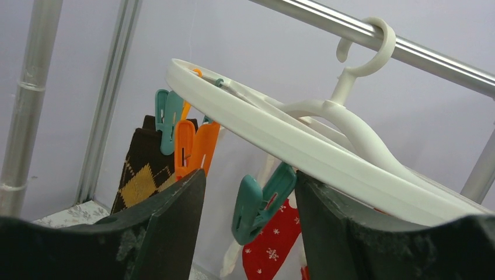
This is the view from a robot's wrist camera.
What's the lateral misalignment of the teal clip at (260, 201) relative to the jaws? 0.6 centimeters right.
